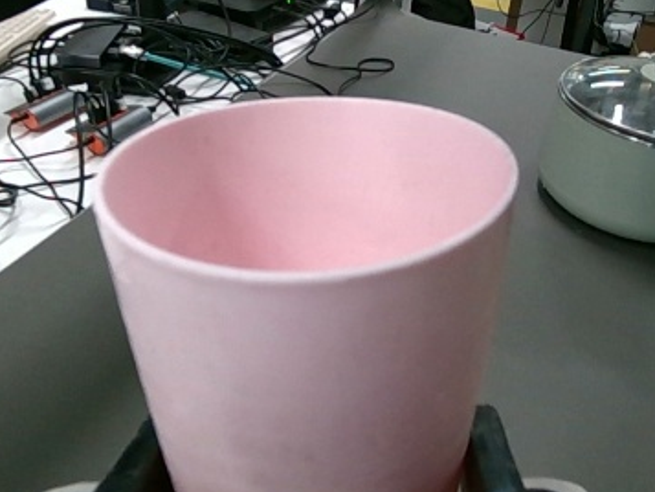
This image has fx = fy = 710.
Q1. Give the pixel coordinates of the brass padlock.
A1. I don't see a brass padlock.

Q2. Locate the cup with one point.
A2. column 309, row 305

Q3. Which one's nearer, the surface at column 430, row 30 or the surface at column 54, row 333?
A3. The surface at column 54, row 333, by the look of it.

